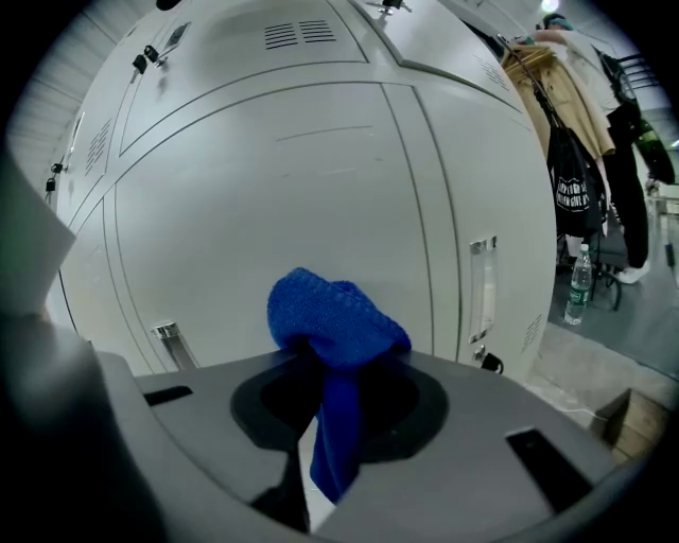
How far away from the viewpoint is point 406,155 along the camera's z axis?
97 millimetres

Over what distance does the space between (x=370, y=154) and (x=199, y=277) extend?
145mm

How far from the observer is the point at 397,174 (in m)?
0.098

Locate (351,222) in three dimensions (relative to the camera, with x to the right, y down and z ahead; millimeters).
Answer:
(6, -29, 99)

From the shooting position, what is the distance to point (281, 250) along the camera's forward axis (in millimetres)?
96

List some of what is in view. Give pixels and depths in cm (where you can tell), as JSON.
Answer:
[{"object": "blue cloth", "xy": [335, 319], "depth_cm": 7.3}, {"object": "water bottle", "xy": [579, 280]}]

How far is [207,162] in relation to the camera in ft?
0.259

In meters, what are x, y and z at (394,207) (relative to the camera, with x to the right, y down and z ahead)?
(0.035, -0.040, 0.101)

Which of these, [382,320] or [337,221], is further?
[337,221]

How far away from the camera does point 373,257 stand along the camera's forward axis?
0.344 ft

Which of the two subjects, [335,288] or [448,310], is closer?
[335,288]

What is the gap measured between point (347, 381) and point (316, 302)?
5.1cm

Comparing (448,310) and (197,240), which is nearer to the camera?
(197,240)

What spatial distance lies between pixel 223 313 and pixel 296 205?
91mm

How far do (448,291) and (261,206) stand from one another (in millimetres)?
153

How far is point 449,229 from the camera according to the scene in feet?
0.360

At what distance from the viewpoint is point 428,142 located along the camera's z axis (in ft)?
0.317

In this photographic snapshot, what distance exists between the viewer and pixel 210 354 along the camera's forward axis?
0.325ft
